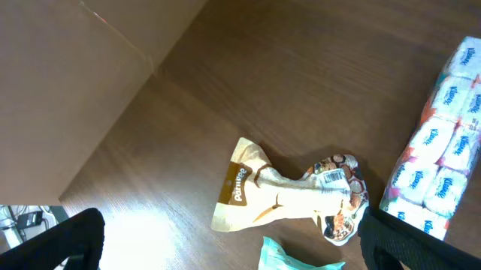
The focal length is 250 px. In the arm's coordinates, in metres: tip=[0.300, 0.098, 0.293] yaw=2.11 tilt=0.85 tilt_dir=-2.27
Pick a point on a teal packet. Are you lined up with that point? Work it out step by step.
Teal packet: at (271, 253)
Going straight down, the gripper lands at: (308, 220)
Error right in the image ≈ -0.052 m
Error up in the image ≈ -0.044 m
Image right, in the arm's axes = (cos(yaw), sin(yaw)) = (cos(2.11), sin(2.11)) = (-0.513, 0.858)
Image up, in the arm's axes = (-sin(yaw), cos(yaw)) = (-0.858, -0.513)
Move = error right × image right + error up × image up = -0.052 × (-0.513, 0.858) + (-0.044) × (-0.858, -0.513) = (0.064, -0.022) m
Target = tip + move = (0.300, 0.098) + (0.064, -0.022) = (0.364, 0.076) m
Length of the move = √(0.064² + (-0.022)²) = 0.068 m
Lined up (within 0.02 m)? 0.068 ≥ 0.02, so no
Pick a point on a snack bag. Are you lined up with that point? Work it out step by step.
Snack bag: at (263, 198)
Going straight down, the gripper lands at: (308, 220)
Error right in the image ≈ -0.060 m
Error up in the image ≈ 0.031 m
Image right, in the arm's axes = (cos(yaw), sin(yaw)) = (cos(2.11), sin(2.11)) = (-0.513, 0.858)
Image up, in the arm's axes = (-sin(yaw), cos(yaw)) = (-0.858, -0.513)
Move = error right × image right + error up × image up = -0.060 × (-0.513, 0.858) + 0.031 × (-0.858, -0.513) = (0.004, -0.067) m
Target = tip + move = (0.300, 0.098) + (0.004, -0.067) = (0.304, 0.031) m
Length of the move = √(0.004² + (-0.067)²) = 0.067 m
Lined up (within 0.02 m)? 0.067 ≥ 0.02, so no
